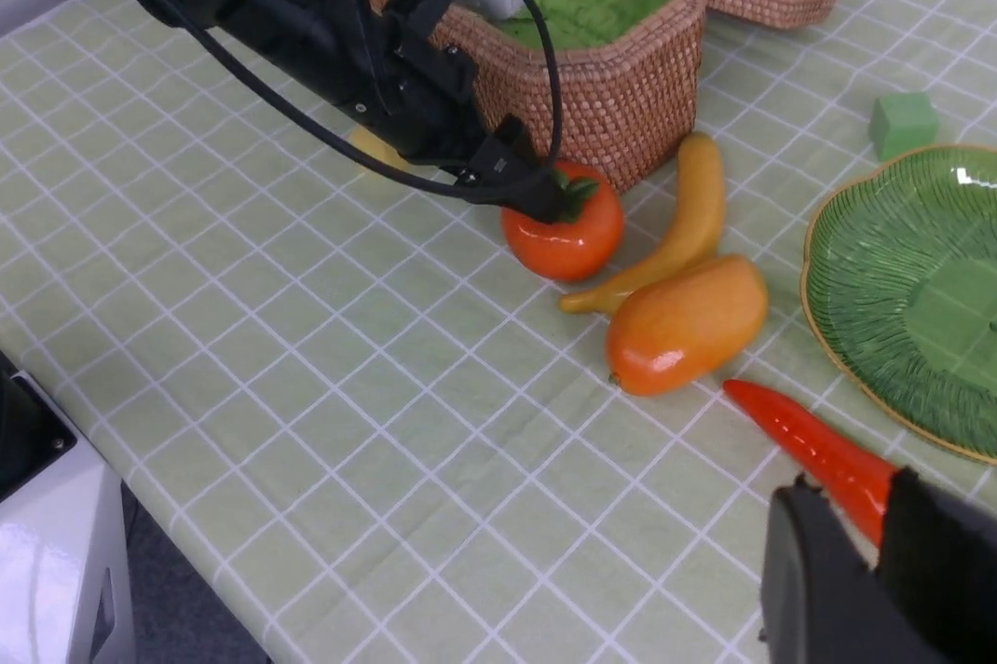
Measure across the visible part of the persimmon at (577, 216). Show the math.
Real span ≈ 7.9 cm
Edges: (523, 264), (611, 187)
Apparent span = sqrt((611 - 523)^2 + (264 - 187)^2) = 117 px
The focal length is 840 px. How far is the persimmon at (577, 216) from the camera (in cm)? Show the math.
Distance = focal length * real span / apparent span = 840 * 7.9 / 117 = 56.7 cm
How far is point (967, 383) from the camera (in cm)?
52.1
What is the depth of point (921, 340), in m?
0.541
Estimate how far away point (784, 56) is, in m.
0.717
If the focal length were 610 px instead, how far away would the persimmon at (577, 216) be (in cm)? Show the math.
Distance = focal length * real span / apparent span = 610 * 7.9 / 117 = 41.2 cm
